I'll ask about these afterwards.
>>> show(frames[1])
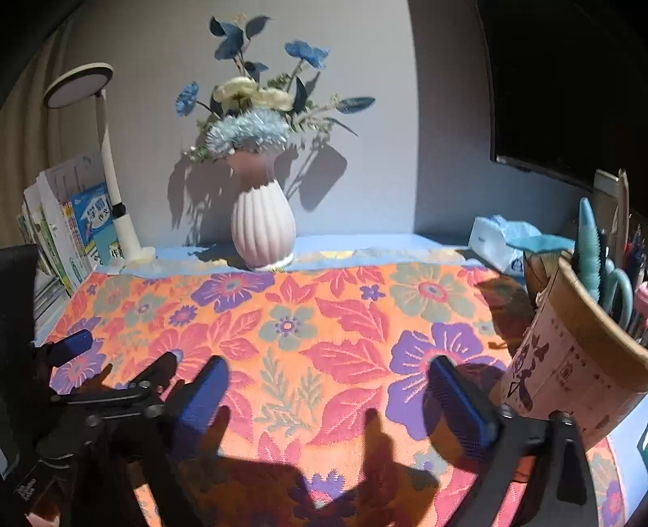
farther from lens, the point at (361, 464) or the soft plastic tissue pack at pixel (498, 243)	the soft plastic tissue pack at pixel (498, 243)
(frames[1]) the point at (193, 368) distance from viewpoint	20.0 cm
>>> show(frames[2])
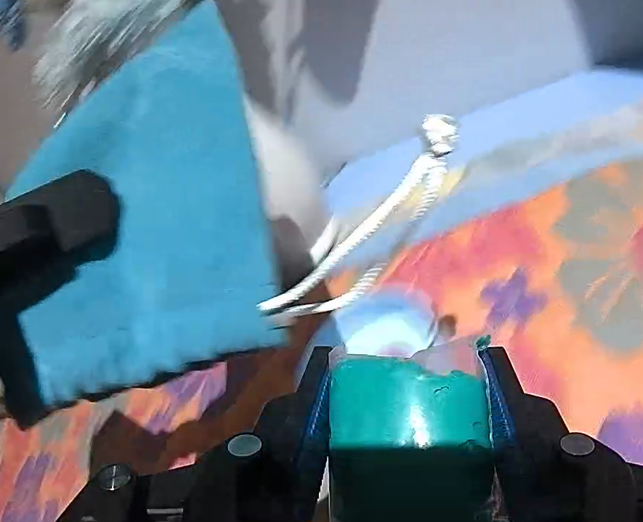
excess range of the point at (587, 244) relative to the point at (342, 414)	6.4 cm
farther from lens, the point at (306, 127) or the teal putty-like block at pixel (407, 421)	the point at (306, 127)
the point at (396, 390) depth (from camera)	9.6 cm
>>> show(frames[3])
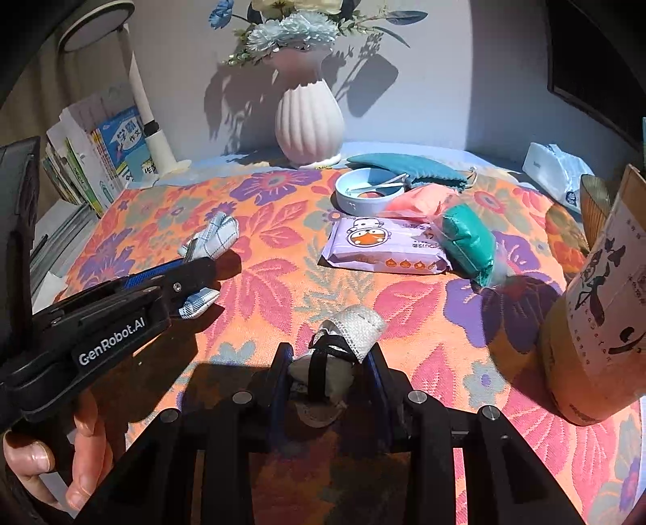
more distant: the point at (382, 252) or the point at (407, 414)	the point at (382, 252)
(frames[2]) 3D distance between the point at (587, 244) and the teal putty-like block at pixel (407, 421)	12.3 cm
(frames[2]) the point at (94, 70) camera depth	19.3 cm
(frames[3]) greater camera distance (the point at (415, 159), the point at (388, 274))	the point at (415, 159)
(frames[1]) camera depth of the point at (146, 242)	49.2 cm
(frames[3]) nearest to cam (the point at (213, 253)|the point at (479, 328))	the point at (479, 328)
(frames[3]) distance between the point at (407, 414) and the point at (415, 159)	26.0 cm
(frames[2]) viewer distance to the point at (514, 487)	6.8 cm
